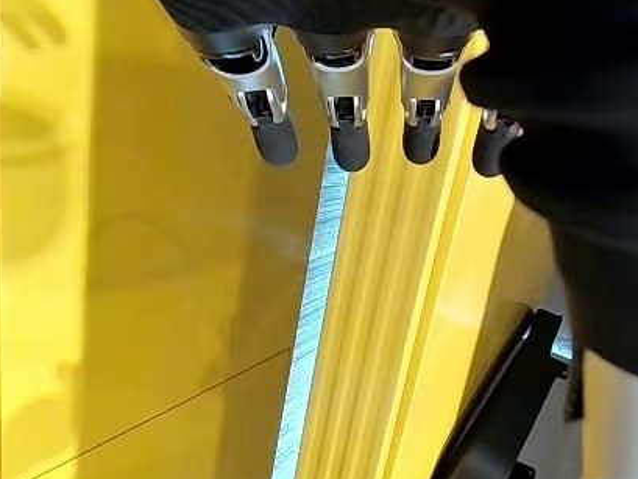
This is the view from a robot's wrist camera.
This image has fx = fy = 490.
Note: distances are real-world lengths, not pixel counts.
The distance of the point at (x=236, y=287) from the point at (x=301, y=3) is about eighteen inches.
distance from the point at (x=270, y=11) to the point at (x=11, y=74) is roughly eleven inches
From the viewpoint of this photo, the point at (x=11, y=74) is twelve inches away.
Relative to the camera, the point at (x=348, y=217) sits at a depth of six inches.
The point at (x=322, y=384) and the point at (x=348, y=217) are two inches apart.
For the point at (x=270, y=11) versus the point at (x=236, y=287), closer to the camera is the point at (x=270, y=11).
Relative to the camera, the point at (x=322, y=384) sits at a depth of seven inches.
